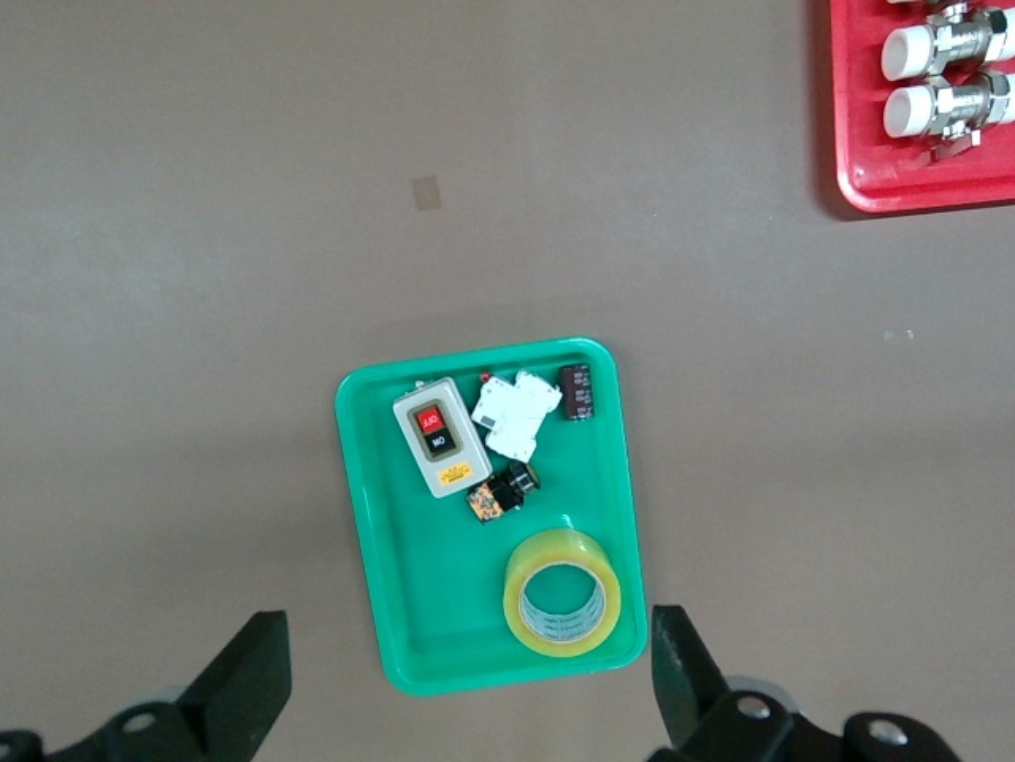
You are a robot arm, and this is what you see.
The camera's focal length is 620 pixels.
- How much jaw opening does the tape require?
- around 10.8cm
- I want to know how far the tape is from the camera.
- around 56.9cm
